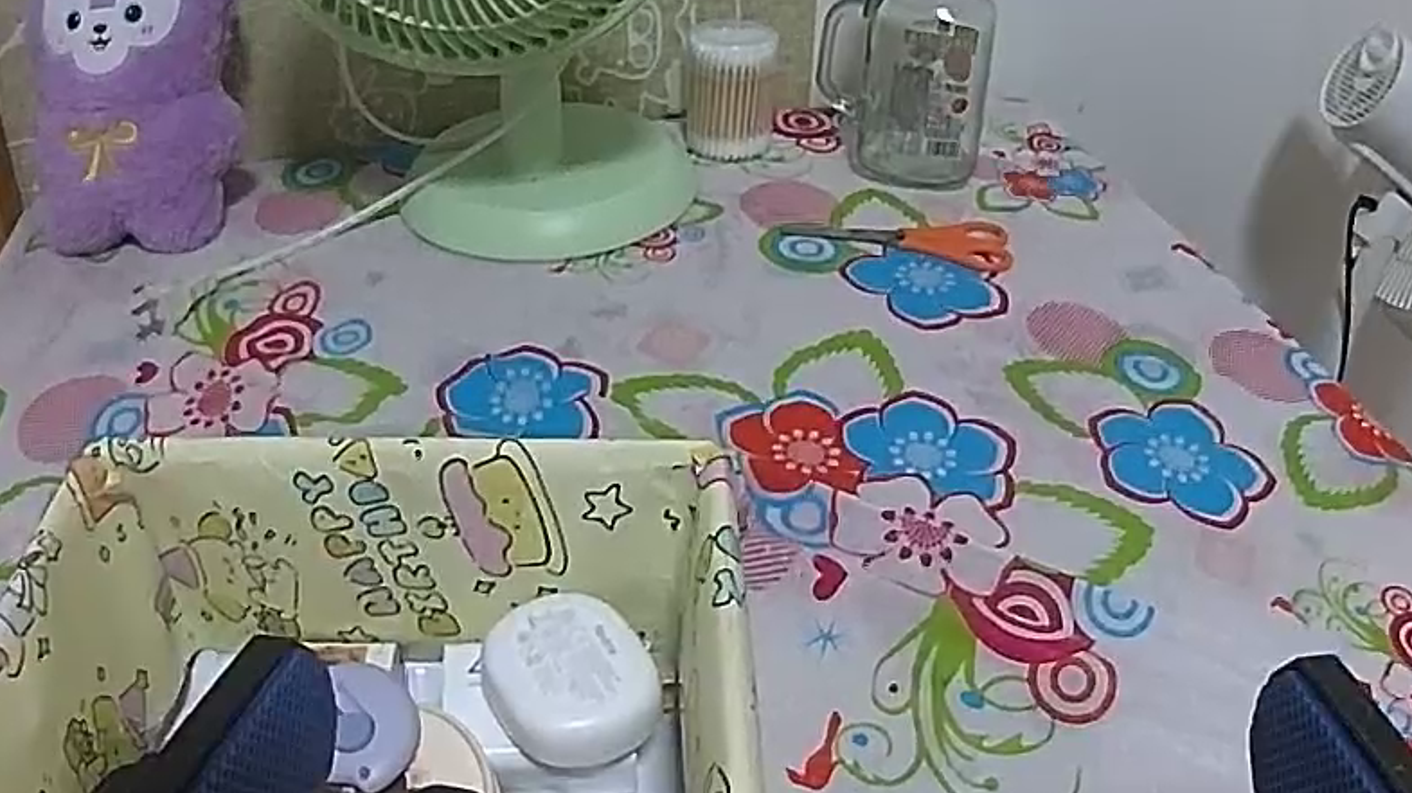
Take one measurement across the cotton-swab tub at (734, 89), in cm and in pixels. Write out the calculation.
Real span ≈ 8.8 cm
Edges: (732, 20), (732, 160)
Span in the image = 160 - 20 = 140 px
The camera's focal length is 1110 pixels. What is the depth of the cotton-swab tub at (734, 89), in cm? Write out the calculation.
Distance = focal length · real span / span in the image = 1110 · 8.8 / 140 = 69.8 cm
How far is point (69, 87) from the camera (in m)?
0.514
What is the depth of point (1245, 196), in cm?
95.4
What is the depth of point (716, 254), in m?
0.590
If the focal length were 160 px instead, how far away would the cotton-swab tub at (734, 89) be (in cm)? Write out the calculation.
Distance = focal length · real span / span in the image = 160 · 8.8 / 140 = 10.1 cm
